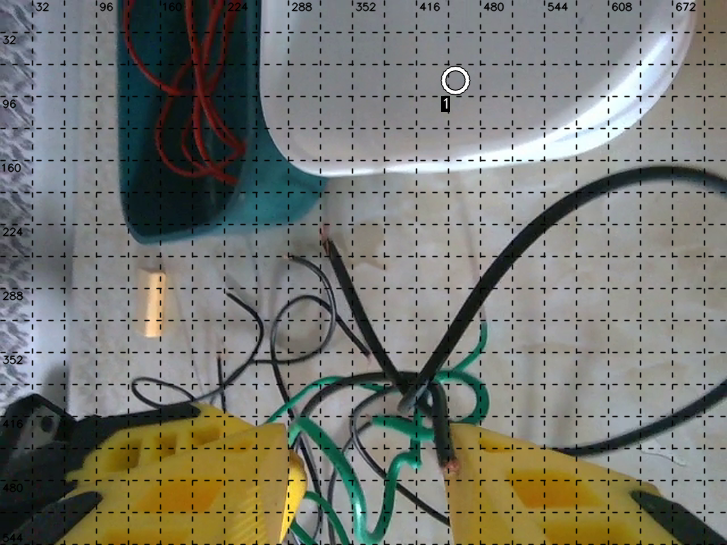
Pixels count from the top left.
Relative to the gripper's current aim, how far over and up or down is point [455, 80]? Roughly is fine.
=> 0.04 metres to the right, then 0.07 metres up
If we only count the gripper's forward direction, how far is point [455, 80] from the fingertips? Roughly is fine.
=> 0.16 metres
